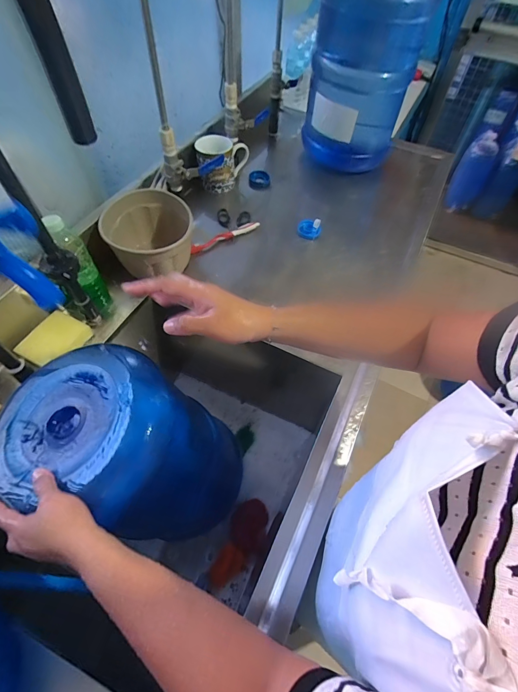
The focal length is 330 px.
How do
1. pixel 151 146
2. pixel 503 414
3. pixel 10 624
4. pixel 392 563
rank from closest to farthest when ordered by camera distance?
pixel 392 563 < pixel 503 414 < pixel 10 624 < pixel 151 146

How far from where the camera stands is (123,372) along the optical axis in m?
0.46

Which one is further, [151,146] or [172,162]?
[151,146]

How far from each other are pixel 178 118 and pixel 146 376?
739mm

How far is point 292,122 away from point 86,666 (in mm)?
1428

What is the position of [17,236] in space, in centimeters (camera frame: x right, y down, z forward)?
(-39.8, -17.8, 58.5)

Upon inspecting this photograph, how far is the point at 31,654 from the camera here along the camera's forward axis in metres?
0.38

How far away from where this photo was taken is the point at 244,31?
91.8 cm

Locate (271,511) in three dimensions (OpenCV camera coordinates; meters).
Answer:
(0.031, 0.400, 0.769)

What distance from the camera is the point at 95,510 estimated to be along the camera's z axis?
0.38 metres

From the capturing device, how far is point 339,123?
862 mm

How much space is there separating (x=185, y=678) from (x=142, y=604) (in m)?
0.07

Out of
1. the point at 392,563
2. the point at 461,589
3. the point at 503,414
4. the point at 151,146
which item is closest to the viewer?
the point at 461,589

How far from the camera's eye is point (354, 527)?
0.34 metres

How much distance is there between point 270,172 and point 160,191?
0.48m

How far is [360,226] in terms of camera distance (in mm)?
1049

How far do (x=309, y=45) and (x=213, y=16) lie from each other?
0.39m

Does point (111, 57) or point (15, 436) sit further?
point (111, 57)

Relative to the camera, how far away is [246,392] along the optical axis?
89.4 cm

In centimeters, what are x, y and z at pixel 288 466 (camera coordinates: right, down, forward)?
(7.9, 31.6, 83.6)

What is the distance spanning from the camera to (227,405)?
0.93 meters

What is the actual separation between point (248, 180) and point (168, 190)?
282mm
